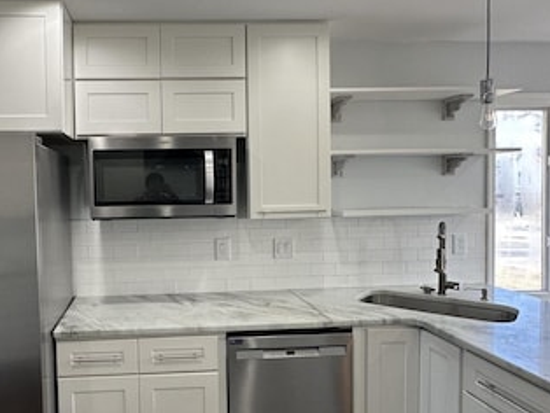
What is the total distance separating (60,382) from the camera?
2198 millimetres

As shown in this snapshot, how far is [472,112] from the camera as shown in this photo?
345cm

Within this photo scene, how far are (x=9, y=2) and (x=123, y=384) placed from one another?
1815mm

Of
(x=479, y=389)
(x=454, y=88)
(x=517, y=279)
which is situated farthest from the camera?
(x=517, y=279)

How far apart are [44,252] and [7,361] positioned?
1.51 feet

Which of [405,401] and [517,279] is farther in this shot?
[517,279]

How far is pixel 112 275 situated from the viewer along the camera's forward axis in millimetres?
2901

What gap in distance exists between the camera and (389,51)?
10.9 ft

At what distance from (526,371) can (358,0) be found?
171 centimetres

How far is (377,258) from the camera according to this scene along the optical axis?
3.33m

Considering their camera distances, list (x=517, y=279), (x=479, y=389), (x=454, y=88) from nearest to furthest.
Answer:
(x=479, y=389) < (x=454, y=88) < (x=517, y=279)

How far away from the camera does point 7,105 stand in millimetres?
2152

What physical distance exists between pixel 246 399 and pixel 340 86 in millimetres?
1875

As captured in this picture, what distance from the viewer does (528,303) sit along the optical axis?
9.65 feet

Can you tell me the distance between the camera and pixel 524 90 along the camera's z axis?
3492 mm

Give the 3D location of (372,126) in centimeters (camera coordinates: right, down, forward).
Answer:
(55, -48, 329)

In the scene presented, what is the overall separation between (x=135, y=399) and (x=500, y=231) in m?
2.51

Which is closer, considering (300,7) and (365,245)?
(300,7)

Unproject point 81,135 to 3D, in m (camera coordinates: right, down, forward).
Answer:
(-0.99, -0.36, 2.49)

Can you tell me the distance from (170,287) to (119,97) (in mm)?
1150

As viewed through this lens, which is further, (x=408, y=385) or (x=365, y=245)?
(x=365, y=245)

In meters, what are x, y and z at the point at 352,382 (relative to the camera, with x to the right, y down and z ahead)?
(0.34, 0.83, 2.54)

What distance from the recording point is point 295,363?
2.45 meters
